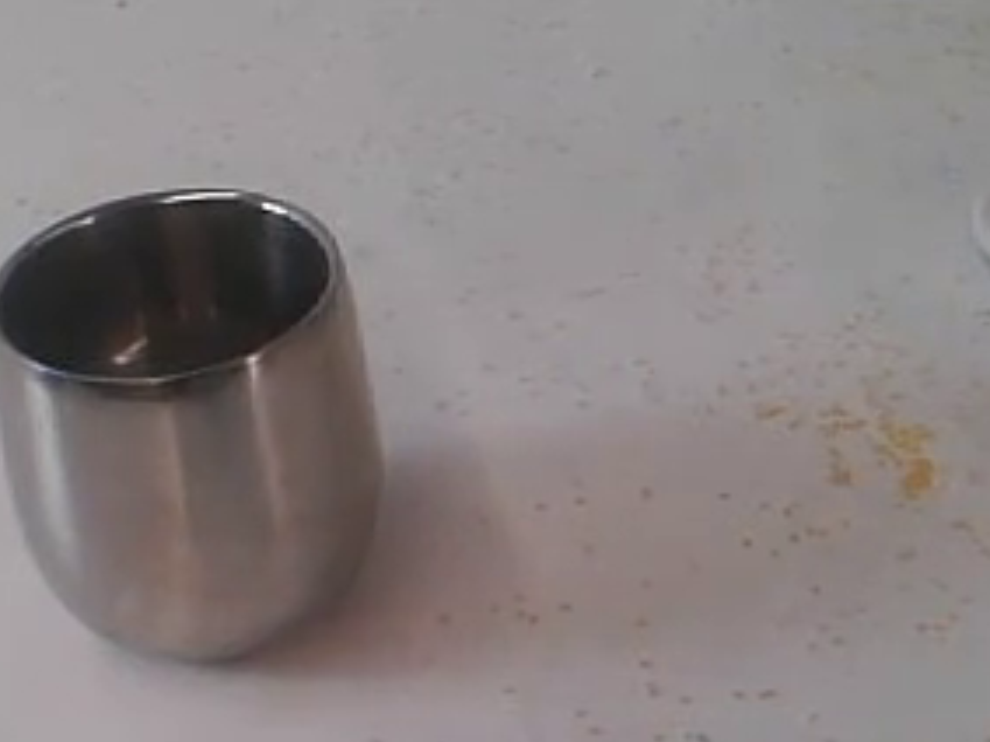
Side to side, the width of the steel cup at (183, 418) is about 2.8 inches.
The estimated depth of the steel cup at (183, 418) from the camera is 12.0 inches.
